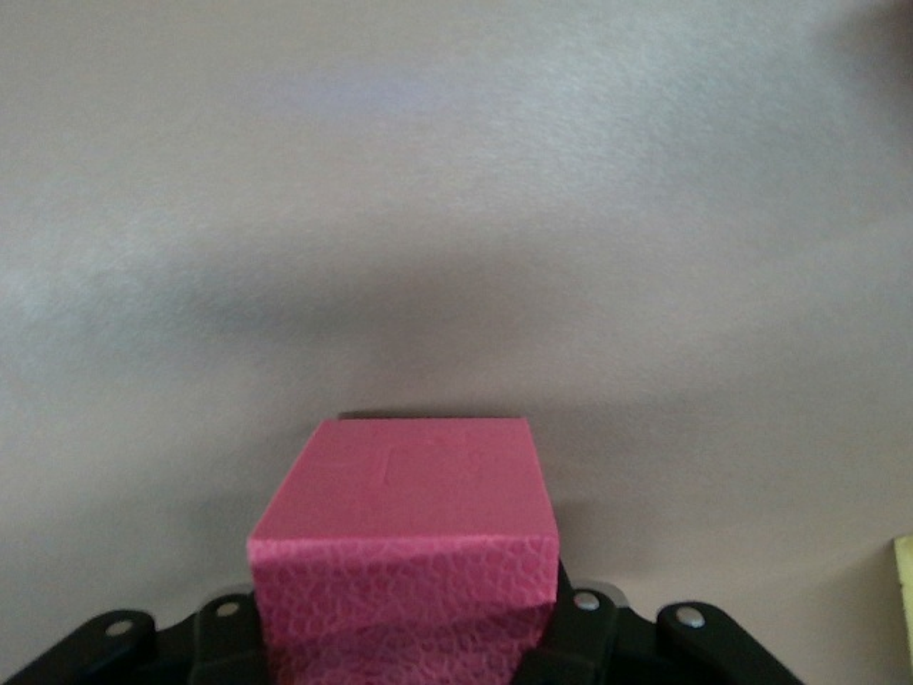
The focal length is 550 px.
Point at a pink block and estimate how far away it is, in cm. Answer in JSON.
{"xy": [404, 543], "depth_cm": 9.9}
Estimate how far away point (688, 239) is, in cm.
14.9
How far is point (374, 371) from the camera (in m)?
0.16
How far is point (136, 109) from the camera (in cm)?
14.5
